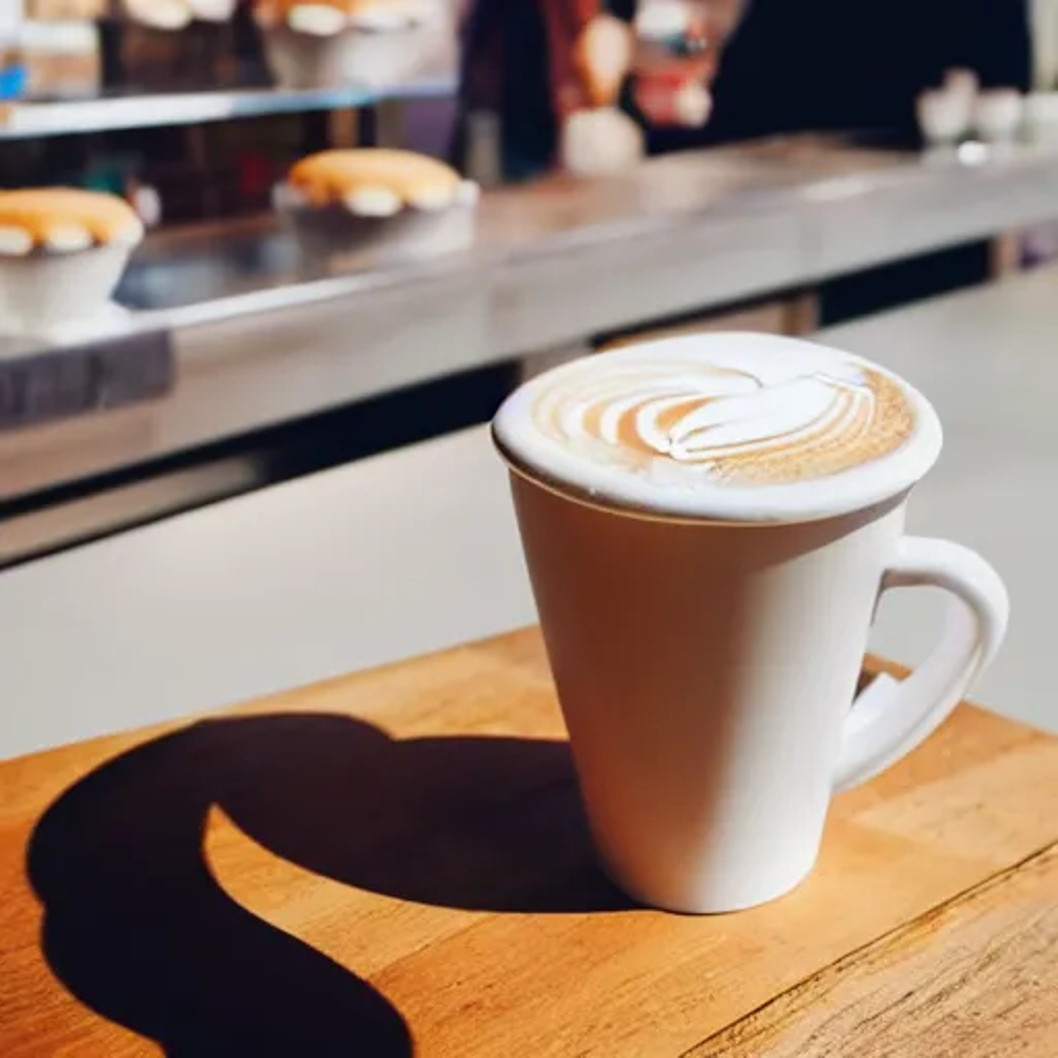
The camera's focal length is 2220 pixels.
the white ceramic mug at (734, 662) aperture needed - 0.096 metres.
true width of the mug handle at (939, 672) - 0.029 metres.
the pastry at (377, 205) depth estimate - 1.077 metres.
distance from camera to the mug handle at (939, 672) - 0.496 metres.
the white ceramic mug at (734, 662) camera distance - 0.461 metres.
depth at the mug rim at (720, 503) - 0.439 metres.
